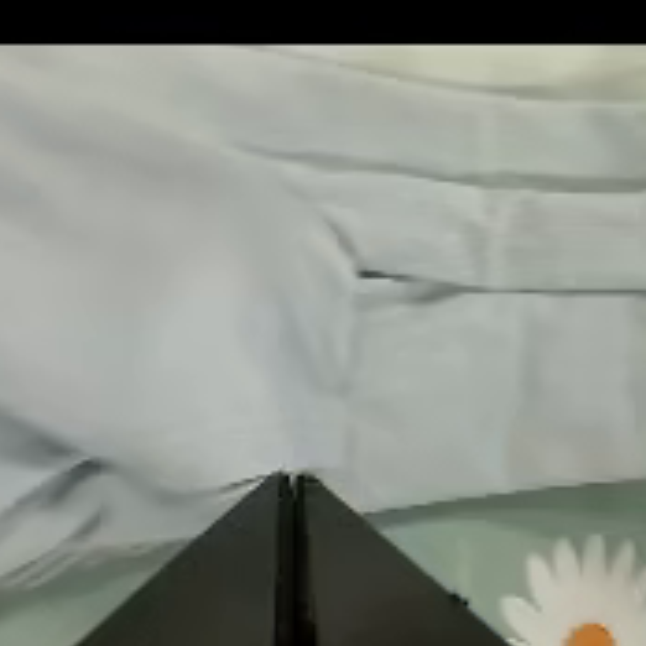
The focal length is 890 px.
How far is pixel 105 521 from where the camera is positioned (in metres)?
0.291

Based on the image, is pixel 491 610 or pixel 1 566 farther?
pixel 491 610

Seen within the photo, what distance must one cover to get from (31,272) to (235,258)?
0.076 meters

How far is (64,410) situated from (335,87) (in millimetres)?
171

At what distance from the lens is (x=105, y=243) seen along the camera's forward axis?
30.8 centimetres

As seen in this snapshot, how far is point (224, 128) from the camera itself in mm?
336

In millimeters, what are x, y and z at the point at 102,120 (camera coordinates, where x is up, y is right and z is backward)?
(70, -76, -311)

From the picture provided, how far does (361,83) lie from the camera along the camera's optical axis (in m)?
0.373

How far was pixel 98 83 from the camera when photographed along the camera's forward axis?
313 mm

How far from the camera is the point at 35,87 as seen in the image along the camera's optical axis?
30.1cm

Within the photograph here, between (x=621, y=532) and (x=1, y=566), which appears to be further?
(x=621, y=532)

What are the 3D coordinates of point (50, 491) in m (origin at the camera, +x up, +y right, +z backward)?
(-0.054, -0.088, -0.284)

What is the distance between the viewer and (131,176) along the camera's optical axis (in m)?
0.315

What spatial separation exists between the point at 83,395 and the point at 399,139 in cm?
17.4

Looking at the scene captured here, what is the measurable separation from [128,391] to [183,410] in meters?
0.022

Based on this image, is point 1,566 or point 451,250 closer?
point 1,566

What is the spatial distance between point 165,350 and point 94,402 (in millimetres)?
33

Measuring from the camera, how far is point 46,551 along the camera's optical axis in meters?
0.278

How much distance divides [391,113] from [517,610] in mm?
219

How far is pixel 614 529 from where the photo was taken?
413 mm

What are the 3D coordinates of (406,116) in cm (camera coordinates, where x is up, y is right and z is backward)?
(8.7, 3.5, -38.3)
